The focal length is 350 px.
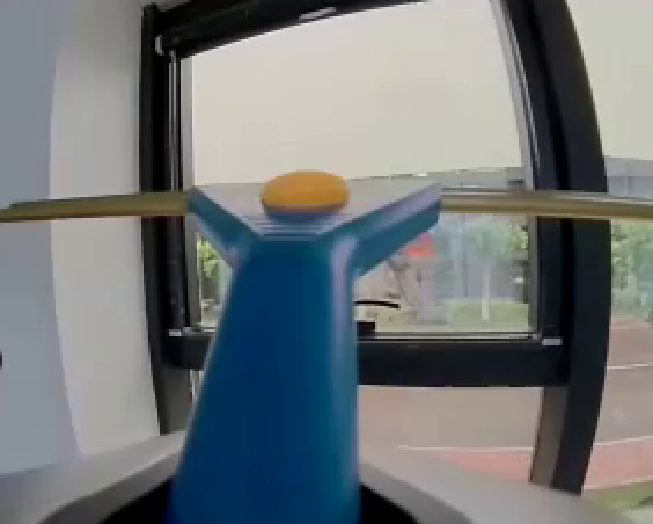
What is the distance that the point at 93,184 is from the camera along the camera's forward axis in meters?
0.598

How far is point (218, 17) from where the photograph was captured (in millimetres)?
687

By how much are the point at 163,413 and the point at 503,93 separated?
3.521 feet

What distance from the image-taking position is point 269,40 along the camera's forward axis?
76.5cm

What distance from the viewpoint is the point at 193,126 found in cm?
82.1

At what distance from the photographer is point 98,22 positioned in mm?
578

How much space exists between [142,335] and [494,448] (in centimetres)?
84.8

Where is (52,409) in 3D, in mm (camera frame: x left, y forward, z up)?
(514, 515, -288)

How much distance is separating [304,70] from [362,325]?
1.948 ft

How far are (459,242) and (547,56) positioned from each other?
1.293ft

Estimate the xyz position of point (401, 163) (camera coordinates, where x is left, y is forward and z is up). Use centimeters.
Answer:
(-16.3, 73.9, 20.9)

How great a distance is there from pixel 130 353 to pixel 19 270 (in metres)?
0.300

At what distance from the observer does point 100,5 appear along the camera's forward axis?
579 mm

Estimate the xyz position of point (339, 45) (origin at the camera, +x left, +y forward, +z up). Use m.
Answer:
(-0.042, 0.739, 0.498)

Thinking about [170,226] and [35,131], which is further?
[170,226]

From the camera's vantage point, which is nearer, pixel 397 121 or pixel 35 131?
pixel 35 131

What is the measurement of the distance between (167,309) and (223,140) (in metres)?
0.440

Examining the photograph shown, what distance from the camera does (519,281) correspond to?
2.254 ft

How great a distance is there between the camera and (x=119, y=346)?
656mm

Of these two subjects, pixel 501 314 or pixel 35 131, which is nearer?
pixel 35 131

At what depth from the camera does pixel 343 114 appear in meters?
0.755
